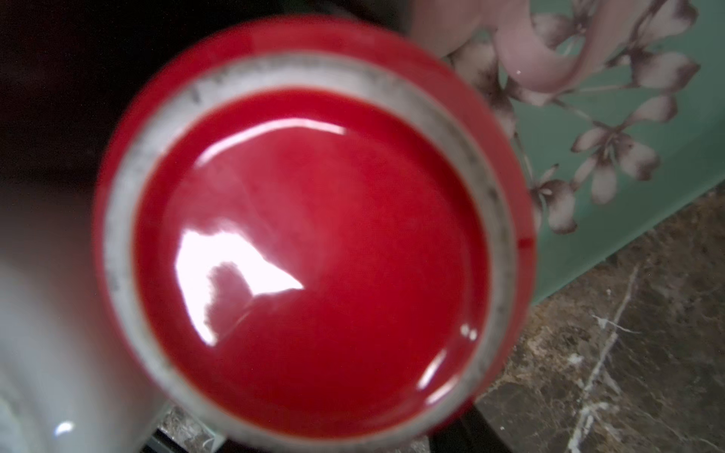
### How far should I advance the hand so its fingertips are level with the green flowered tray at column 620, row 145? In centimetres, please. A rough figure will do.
About 6 cm.

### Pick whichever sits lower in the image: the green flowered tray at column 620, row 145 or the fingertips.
The fingertips.

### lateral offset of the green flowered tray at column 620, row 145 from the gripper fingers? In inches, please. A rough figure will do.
Right 5 in.

